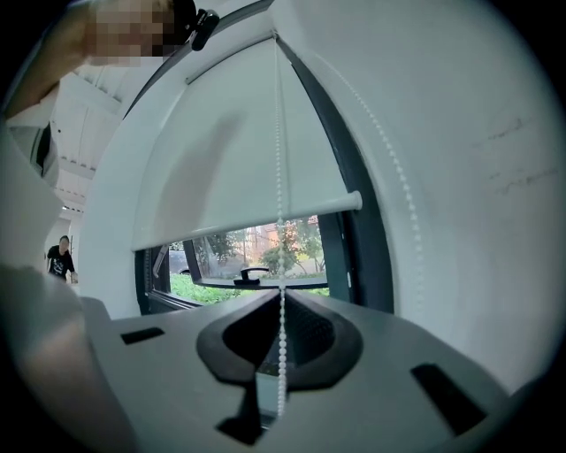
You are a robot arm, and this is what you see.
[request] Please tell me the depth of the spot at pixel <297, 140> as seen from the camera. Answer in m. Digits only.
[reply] 0.196
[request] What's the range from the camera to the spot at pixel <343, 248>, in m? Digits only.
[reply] 0.189
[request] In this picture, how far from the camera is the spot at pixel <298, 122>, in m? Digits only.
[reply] 0.203
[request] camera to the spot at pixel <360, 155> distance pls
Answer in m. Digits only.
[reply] 0.166
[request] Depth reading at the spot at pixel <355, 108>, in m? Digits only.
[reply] 0.133
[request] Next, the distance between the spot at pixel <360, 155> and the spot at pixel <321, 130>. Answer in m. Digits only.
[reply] 0.077
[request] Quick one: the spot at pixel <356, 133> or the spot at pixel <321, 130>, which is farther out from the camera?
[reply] spot at pixel <321, 130>
